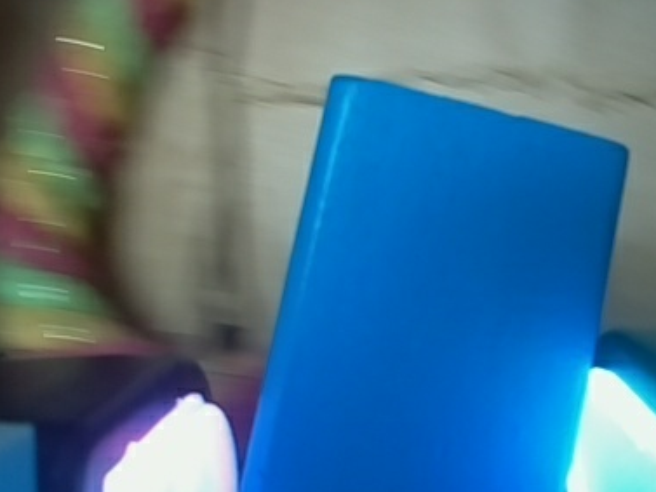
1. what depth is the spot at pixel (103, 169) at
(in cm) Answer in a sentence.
The picture puts the spot at pixel (103, 169) at a depth of 15.4 centimetres.
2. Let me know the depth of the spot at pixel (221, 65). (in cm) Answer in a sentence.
The camera sees the spot at pixel (221, 65) at a depth of 14.9 centimetres.
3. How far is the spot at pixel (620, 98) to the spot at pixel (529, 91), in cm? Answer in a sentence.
The vector from the spot at pixel (620, 98) to the spot at pixel (529, 91) has a length of 2.3 centimetres.
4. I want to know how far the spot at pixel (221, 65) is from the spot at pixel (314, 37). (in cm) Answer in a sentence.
Measured point to point, the spot at pixel (221, 65) and the spot at pixel (314, 37) are 2.5 centimetres apart.
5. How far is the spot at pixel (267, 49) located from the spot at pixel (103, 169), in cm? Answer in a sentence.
The spot at pixel (267, 49) and the spot at pixel (103, 169) sit about 5.4 centimetres from each other.
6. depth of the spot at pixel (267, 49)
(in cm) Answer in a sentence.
Judging by eye, the spot at pixel (267, 49) is 14.8 centimetres from the camera.
